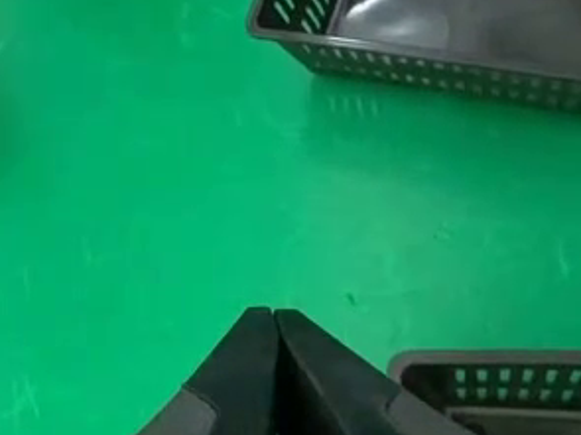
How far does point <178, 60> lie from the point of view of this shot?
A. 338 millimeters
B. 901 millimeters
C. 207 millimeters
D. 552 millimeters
A
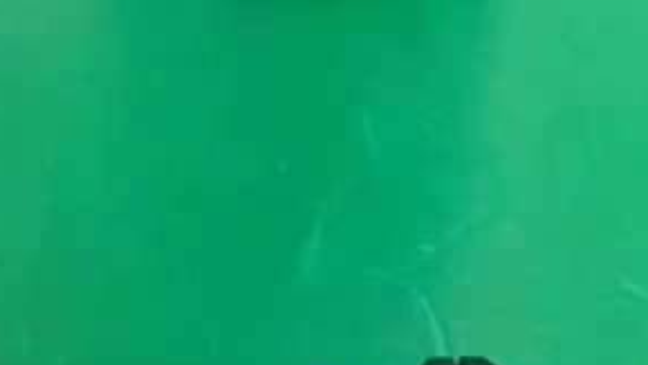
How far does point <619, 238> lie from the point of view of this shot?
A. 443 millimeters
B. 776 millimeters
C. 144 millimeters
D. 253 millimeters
D
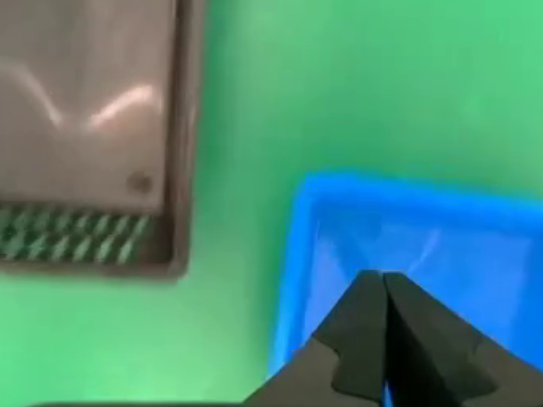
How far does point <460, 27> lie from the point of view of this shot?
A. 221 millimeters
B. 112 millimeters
A
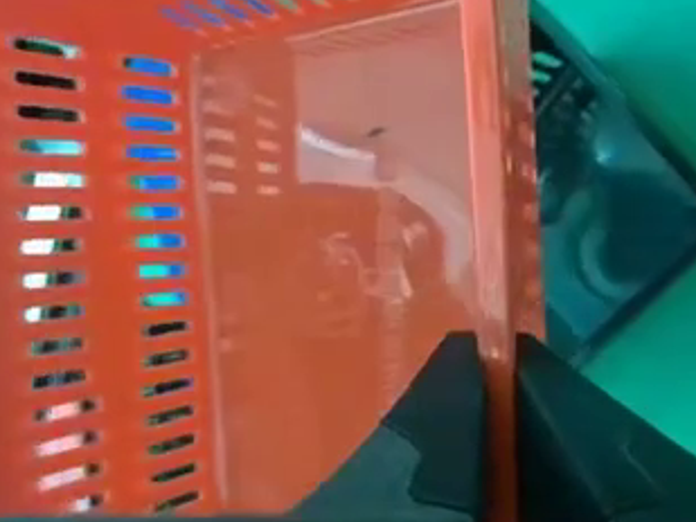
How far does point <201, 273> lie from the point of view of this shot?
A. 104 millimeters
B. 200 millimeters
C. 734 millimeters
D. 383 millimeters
B
